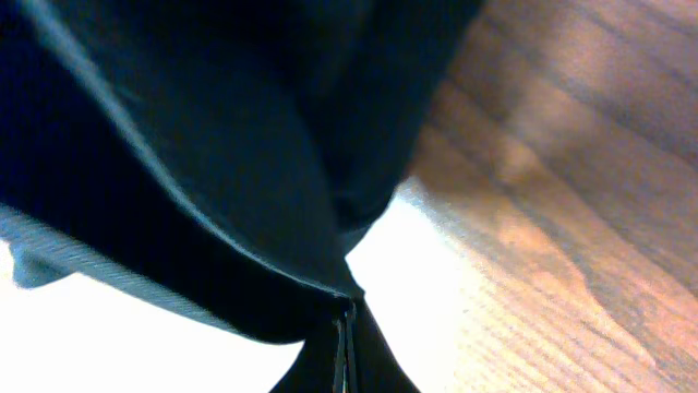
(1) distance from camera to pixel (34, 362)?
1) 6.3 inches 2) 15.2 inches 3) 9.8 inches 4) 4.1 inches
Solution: 3
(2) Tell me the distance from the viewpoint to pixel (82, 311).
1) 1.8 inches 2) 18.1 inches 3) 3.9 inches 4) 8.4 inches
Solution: 4
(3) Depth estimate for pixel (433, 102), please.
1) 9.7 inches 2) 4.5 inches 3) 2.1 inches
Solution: 2
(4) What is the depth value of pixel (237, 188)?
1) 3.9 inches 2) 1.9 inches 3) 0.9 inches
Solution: 1
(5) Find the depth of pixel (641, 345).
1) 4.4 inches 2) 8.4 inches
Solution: 1
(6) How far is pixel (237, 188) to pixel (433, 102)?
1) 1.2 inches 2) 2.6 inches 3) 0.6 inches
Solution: 2
